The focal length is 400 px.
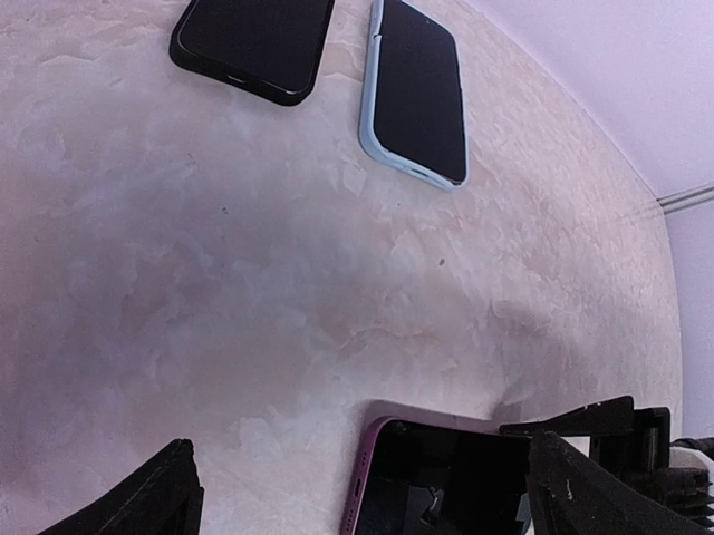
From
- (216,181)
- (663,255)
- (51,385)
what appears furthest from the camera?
(663,255)

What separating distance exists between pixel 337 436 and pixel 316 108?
162mm

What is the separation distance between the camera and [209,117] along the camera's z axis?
160 millimetres

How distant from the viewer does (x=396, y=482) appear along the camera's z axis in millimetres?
169

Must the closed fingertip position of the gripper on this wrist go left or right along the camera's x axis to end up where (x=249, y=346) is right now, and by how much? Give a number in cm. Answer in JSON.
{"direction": "left", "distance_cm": 4.5}

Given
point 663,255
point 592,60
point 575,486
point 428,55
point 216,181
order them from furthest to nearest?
point 663,255 > point 592,60 > point 428,55 > point 216,181 > point 575,486

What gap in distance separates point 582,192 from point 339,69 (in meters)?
0.30

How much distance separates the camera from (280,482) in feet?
0.47

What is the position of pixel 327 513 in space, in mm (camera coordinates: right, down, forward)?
(-14, 109, 151)

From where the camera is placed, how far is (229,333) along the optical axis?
0.485 feet

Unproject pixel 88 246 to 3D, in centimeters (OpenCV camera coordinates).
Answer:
(-10.0, -0.8, 12.3)

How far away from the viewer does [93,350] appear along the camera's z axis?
11.7 cm

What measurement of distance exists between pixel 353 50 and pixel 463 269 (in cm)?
15.2

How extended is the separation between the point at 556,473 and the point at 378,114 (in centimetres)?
18.6

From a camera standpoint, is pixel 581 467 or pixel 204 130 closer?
pixel 581 467

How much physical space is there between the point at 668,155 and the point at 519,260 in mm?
583

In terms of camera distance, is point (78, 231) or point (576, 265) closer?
point (78, 231)

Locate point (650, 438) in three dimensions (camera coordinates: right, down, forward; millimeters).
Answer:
(167, 97, 166)

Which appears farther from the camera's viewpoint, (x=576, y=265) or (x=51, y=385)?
(x=576, y=265)

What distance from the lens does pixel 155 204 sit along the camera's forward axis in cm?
14.1

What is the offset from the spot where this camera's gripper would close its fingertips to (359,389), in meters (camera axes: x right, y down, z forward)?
(-0.001, 0.005, 0.080)

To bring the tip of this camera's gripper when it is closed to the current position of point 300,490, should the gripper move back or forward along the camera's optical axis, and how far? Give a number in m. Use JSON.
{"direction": "forward", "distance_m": 0.053}

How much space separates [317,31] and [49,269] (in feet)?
0.58

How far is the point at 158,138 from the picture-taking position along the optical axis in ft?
0.48

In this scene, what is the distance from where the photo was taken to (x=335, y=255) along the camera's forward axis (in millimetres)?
183

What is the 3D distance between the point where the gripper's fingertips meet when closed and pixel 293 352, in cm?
7.4

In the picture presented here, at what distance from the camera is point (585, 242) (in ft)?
1.14
